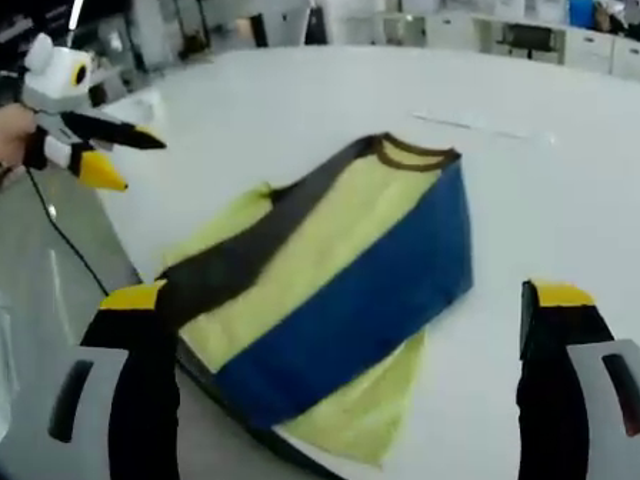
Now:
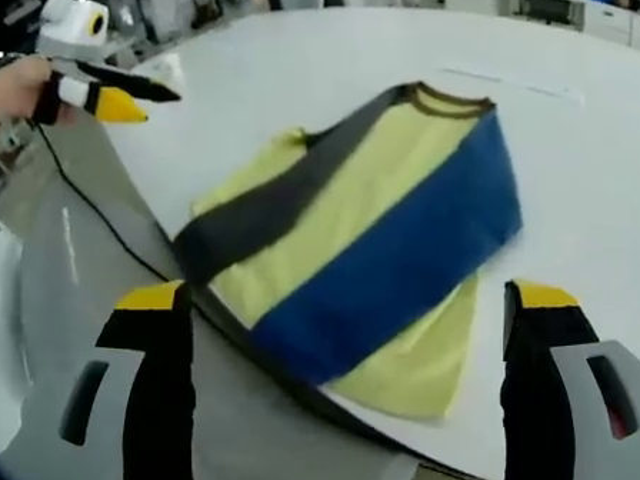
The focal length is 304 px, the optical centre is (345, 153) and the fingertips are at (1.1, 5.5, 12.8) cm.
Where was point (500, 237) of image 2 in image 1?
[449, 297]
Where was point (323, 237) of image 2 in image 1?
[282, 293]
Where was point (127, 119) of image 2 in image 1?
[108, 186]
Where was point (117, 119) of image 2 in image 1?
[99, 185]
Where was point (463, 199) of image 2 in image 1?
[418, 256]
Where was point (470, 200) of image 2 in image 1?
[425, 258]
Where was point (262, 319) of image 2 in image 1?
[224, 365]
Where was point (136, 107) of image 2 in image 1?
[116, 175]
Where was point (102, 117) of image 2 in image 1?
[84, 182]
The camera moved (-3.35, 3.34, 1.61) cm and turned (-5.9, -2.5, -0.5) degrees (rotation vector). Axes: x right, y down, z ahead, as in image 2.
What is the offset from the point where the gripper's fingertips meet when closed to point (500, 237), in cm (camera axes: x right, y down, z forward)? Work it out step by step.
In image 1: (449, 297)
Lens distortion: too large to triangulate
Depth ≈ 24.4 cm
Right of the camera ≈ 14.1 cm
Down from the camera ≈ 7.7 cm
Offset = (right, down, depth) - fingertips = (14.1, 7.7, 24.4) - (1.1, 5.5, 12.8) = (13.0, 2.2, 11.6) cm
Would closing now pinch that exact spot? no
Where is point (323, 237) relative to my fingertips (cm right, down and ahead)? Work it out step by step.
In image 1: (282, 293)
Lens distortion: too large to triangulate
Depth ≈ 30.0 cm
Right of the camera ≈ -2.3 cm
Down from the camera ≈ 8.6 cm
Offset = (right, down, depth) - fingertips = (-2.3, 8.6, 30.0) - (1.1, 5.5, 12.8) = (-3.4, 3.1, 17.2) cm
Would closing now pinch that exact spot? no
